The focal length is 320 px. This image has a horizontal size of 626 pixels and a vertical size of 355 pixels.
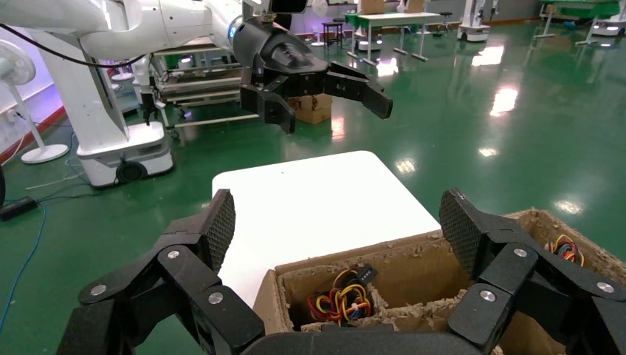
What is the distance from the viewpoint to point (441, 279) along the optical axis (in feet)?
1.491

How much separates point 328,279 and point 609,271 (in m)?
0.329

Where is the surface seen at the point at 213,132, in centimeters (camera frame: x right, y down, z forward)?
(-100.3, -48.4, 318.6)

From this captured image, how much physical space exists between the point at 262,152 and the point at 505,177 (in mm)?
1846

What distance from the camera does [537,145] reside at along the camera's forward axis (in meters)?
2.511

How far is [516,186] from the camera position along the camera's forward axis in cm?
208.3

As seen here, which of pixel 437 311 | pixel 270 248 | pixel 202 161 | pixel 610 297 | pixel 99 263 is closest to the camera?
pixel 610 297

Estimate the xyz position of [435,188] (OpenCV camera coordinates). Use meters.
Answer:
(0.787, 0.052, 2.092)

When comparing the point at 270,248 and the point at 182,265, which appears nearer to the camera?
the point at 182,265

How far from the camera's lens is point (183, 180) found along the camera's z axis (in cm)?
247.3

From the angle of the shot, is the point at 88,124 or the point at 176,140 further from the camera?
the point at 176,140

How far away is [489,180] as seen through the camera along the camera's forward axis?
2148 millimetres

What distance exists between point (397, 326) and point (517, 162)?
95.67 inches

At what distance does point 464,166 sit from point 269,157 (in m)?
1.502

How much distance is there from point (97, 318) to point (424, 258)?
408 millimetres

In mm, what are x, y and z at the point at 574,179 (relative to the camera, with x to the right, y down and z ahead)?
(1723, -11, 2115)

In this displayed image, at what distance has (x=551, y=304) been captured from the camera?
9.2cm

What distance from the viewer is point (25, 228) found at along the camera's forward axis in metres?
2.077

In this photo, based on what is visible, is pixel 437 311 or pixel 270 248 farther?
pixel 270 248

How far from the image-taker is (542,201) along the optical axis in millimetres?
1944

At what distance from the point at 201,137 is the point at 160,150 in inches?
25.87

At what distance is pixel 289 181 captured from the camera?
1.031 metres

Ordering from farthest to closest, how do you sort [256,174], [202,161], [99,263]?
1. [202,161]
2. [99,263]
3. [256,174]
